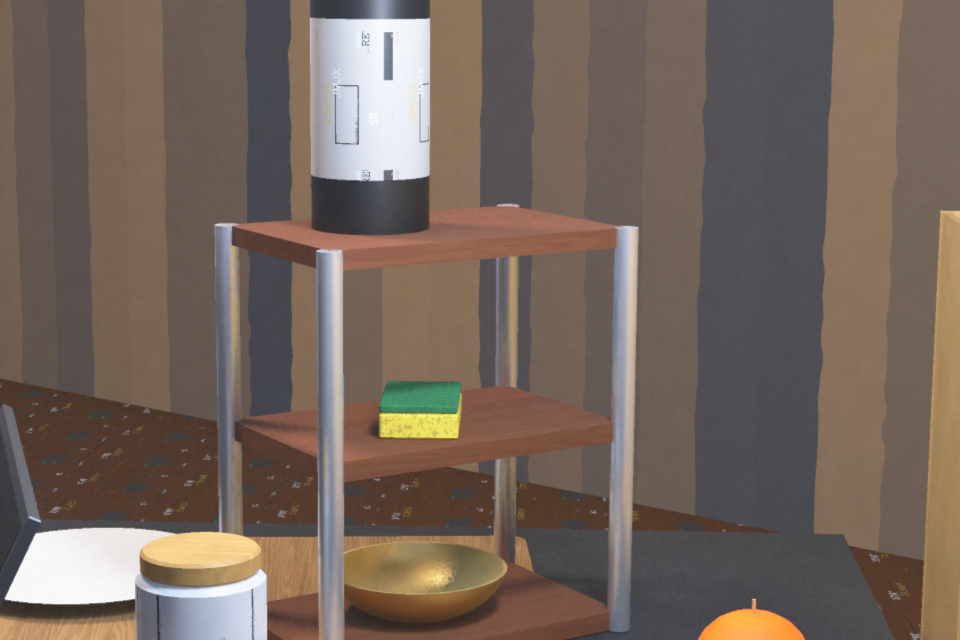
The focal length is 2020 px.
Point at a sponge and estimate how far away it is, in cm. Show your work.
Pixel: (420, 410)
Endpoints: (379, 410), (460, 410)
Apparent size = 460 − 379 = 81 px
Actual size ≈ 5.9 cm
Distance from the camera = focal length × actual size ÷ apparent size = 2020 × 5.9 ÷ 81 = 147.1 cm
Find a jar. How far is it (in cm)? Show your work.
Pixel: (201, 588)
Endpoints: (135, 586), (266, 586)
Apparent size = 266 − 135 = 131 px
Actual size ≈ 8.3 cm
Distance from the camera = focal length × actual size ÷ apparent size = 2020 × 8.3 ÷ 131 = 128.0 cm
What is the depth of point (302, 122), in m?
4.793
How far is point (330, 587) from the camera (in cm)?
142.0
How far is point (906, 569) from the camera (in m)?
3.895
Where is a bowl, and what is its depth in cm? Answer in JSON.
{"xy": [420, 576], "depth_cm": 161.8}
